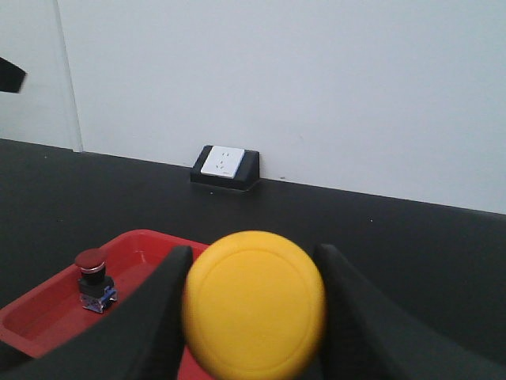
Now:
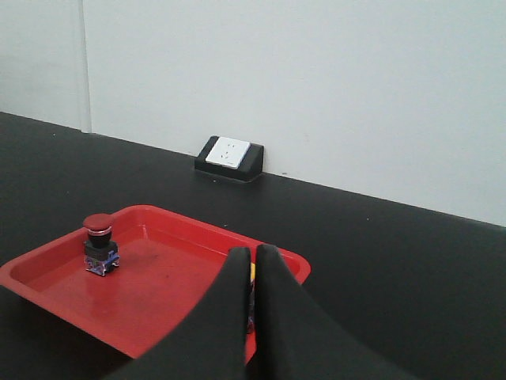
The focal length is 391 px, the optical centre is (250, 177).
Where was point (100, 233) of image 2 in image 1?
[94, 270]
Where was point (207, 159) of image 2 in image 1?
[202, 171]
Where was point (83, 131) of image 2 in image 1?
[75, 151]
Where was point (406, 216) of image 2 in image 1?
[411, 214]
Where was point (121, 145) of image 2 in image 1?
[114, 162]
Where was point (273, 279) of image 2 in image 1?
on the gripper
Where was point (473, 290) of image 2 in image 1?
[487, 292]
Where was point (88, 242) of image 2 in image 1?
[82, 280]
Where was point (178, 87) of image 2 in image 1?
[166, 98]
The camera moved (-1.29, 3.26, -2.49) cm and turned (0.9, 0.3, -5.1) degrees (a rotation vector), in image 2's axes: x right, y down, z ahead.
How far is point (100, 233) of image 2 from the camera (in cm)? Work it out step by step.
Match in image 1: (94, 270)
Lens distortion: small
Corrected for the turn = (94, 270) rotated by (-0.9, -0.3, 5.1) degrees = (83, 262)
Shift in y = 262 - 233 = 29 px
Pixels from centre = 262 - 177 = 85 px
Depth = (focal length * move down - pixels from centre * move ahead) / shift = (391 * 3.26 - 85 * (-2.49)) / 29 = (1274.66 - (-211.65)) / 29 = 1486.31 / 29 = 51.3 cm
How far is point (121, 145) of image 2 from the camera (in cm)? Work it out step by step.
Match in image 1: (114, 162)
Lens distortion: small
Corrected for the turn = (114, 162) rotated by (-0.9, -0.3, 5.1) degrees = (113, 156)
Shift in y = 156 - 145 = 11 px
Pixels from centre = 156 - 177 = -21 px
Depth = (focal length * move down - pixels from centre * move ahead) / shift = (391 * 3.26 - (-21) * (-2.49)) / 11 = (1274.66 - 52.29) / 11 = 1222.37 / 11 = 111.1 cm
